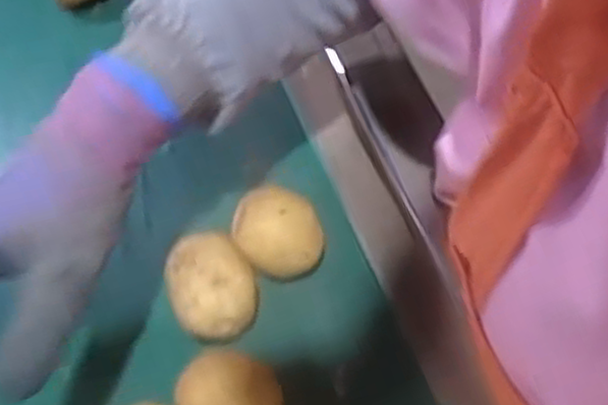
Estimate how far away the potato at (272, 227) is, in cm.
43.7
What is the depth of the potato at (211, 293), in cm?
42.6
